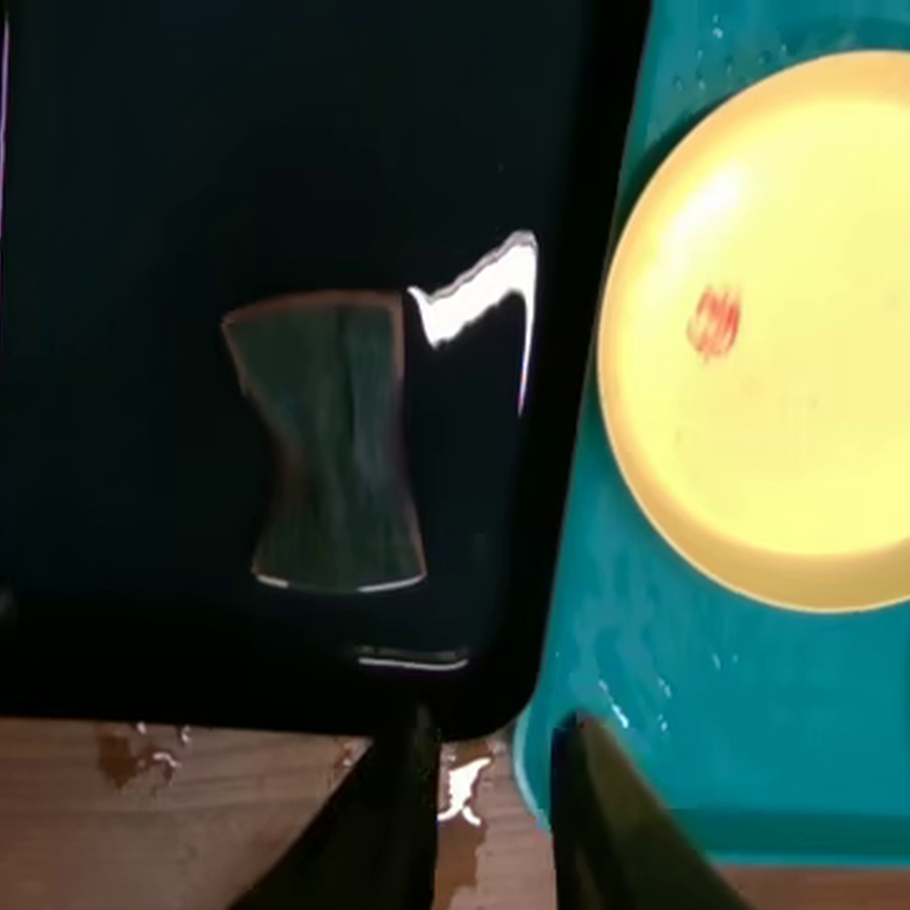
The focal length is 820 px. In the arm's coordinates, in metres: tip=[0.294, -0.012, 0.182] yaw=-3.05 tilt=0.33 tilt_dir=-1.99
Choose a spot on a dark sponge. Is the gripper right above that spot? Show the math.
Dark sponge: at (329, 443)
Where the gripper would land: (407, 475)
Gap right in the picture ≈ -0.024 m
Gap up in the picture ≈ 0.012 m
Picture right, in the arm's axes = (cos(yaw), sin(yaw)) = (cos(-3.05), sin(-3.05)) = (-0.996, -0.091)
Picture up, in the arm's axes = (-sin(yaw), cos(yaw)) = (0.091, -0.996)
Move = gap right · picture right + gap up · picture up = -0.024 · (-0.996, -0.091) + 0.012 · (0.091, -0.996) = (0.025, -0.010) m
Target = tip + move = (0.294, -0.012) + (0.025, -0.010) = (0.319, -0.022) m
Distance to move = √(0.025² + (-0.010)²) = 0.027 m
Lined up (within 0.02 m)? 0.027 ≥ 0.02, so no
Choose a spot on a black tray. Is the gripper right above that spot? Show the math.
Black tray: at (92, 206)
Where the gripper would land: (407, 475)
Gap right in the picture ≈ -0.094 m
Gap up in the picture ≈ 0.083 m
Picture right, in the arm's axes = (cos(yaw), sin(yaw)) = (cos(-3.05), sin(-3.05)) = (-0.996, -0.091)
Picture up, in the arm's axes = (-sin(yaw), cos(yaw)) = (0.091, -0.996)
Move = gap right · picture right + gap up · picture up = -0.094 · (-0.996, -0.091) + 0.083 · (0.091, -0.996) = (0.101, -0.074) m
Target = tip + move = (0.294, -0.012) + (0.101, -0.074) = (0.395, -0.086) m
Distance to move = √(0.101² + (-0.074)²) = 0.125 m
Lined up (within 0.02 m)? 0.125 ≥ 0.02, so no
